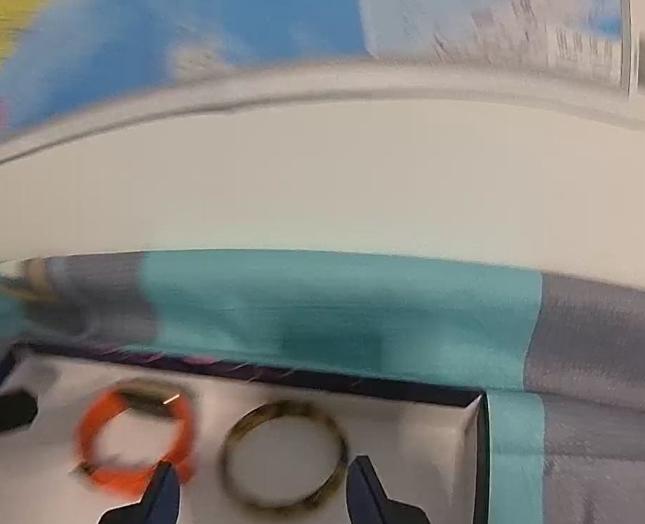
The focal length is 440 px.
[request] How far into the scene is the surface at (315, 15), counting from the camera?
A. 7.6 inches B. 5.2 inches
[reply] A. 7.6 inches
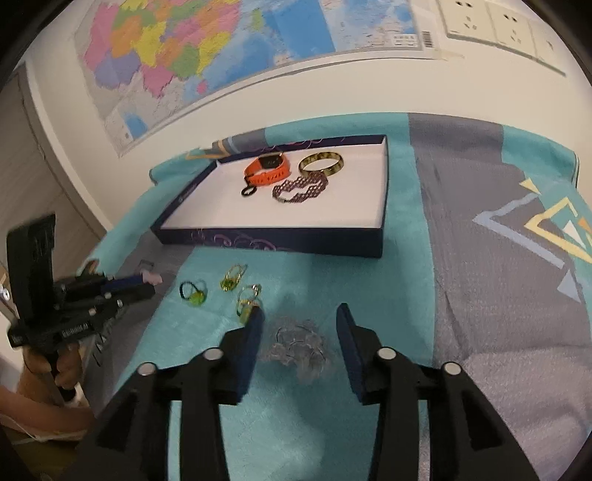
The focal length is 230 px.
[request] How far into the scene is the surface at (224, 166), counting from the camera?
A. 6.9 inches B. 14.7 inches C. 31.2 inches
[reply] B. 14.7 inches
